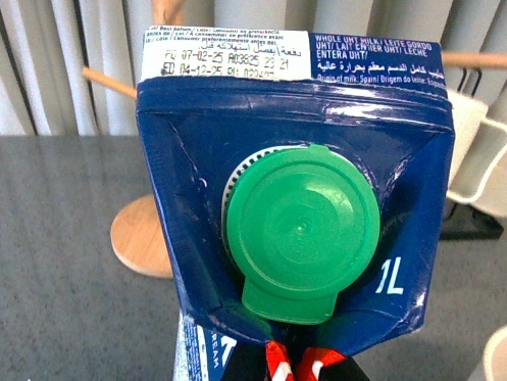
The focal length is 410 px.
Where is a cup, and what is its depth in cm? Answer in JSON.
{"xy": [468, 110], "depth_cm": 33.1}
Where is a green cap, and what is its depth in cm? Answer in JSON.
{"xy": [303, 210], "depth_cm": 7.7}
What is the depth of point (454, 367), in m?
0.313
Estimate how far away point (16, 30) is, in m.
0.483
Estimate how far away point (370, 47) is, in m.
0.091
